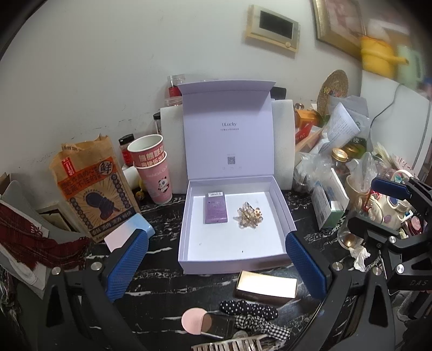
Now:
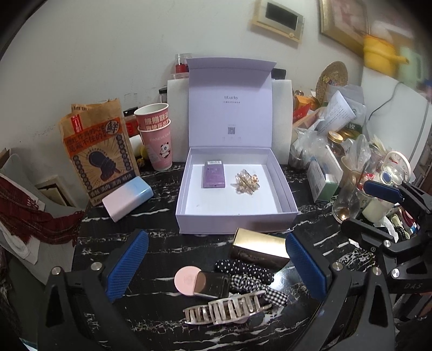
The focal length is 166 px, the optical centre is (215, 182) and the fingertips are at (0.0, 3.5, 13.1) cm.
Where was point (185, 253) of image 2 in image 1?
[190, 294]
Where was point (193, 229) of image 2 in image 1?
[197, 271]
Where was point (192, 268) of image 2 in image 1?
[198, 309]
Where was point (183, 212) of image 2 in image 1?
[185, 257]
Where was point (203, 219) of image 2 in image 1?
[206, 264]
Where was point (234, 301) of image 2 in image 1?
[239, 343]
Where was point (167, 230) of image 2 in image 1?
[171, 270]
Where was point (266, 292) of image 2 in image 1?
[269, 330]
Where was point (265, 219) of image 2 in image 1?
[268, 259]
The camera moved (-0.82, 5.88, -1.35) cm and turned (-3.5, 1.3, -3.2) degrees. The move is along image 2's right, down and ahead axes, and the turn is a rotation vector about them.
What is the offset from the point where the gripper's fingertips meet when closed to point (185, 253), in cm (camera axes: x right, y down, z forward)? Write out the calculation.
Match in image 1: (190, 294)
Lens distortion: too large to triangulate
Depth ≈ 28.2 cm
Right of the camera ≈ -5.6 cm
Down from the camera ≈ 13.1 cm
From the fingertips = (right, down, depth) - fingertips = (-5.6, 13.1, 28.2) - (0.0, 3.5, 13.1) = (-5.6, 9.6, 15.1) cm
If I closed now, would that point be between the fingertips? no
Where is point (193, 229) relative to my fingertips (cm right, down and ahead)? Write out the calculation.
Match in image 1: (197, 271)
Lens distortion: too large to triangulate
Depth ≈ 30.4 cm
Right of the camera ≈ -4.1 cm
Down from the camera ≈ 8.9 cm
From the fingertips = (right, down, depth) - fingertips = (-4.1, 8.9, 30.4) - (0.0, 3.5, 13.1) = (-4.1, 5.4, 17.3) cm
If I closed now, would that point be between the fingertips? no
